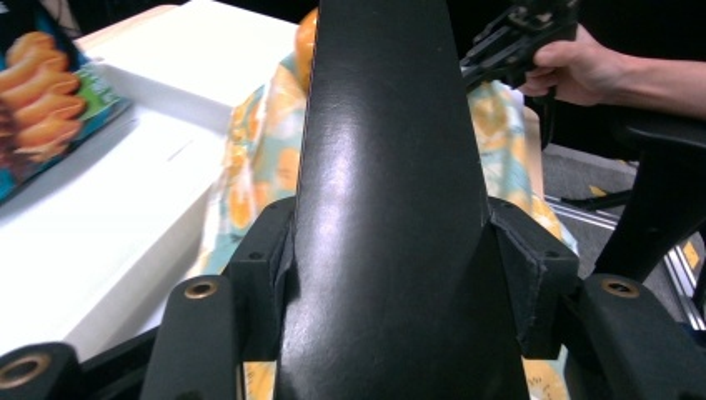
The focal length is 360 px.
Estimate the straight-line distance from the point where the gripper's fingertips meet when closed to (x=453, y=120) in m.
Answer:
0.04

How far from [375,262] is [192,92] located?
0.30 meters

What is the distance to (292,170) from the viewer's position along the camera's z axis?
203mm

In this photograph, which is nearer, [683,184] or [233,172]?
[233,172]

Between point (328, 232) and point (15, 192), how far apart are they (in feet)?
0.98

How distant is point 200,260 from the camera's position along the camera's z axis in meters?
0.24

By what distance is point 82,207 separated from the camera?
0.862ft

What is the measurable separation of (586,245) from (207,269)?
4.344 ft

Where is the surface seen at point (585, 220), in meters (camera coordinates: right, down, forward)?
(0.834, 0.074, 1.292)

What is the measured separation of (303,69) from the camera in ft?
0.75

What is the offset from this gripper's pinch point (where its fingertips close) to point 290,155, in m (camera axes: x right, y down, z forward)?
(-0.046, -0.033, 0.093)

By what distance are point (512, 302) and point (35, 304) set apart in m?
0.26

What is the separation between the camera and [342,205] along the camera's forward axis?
0.09m

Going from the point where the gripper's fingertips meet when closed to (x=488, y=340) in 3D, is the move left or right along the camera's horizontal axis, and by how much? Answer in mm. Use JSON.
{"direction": "right", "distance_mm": 19}

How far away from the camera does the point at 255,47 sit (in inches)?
18.45

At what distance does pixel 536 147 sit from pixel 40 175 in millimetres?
485

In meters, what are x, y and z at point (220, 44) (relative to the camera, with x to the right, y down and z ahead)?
(-0.169, -0.199, 0.458)

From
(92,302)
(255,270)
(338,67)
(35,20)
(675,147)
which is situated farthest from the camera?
(675,147)

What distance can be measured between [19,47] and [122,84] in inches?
4.23

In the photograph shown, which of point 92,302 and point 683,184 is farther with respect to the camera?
point 683,184

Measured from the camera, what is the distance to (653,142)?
0.37 metres

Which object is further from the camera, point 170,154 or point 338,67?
point 170,154

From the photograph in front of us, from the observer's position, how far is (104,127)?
320 millimetres

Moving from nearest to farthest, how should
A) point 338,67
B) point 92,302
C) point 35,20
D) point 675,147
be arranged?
point 338,67, point 92,302, point 35,20, point 675,147

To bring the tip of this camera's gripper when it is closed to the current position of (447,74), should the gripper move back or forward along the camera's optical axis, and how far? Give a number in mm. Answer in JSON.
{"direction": "forward", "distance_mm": 22}

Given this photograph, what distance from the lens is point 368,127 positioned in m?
0.11

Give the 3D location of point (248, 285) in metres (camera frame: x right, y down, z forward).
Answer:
(-0.021, 0.017, 0.071)
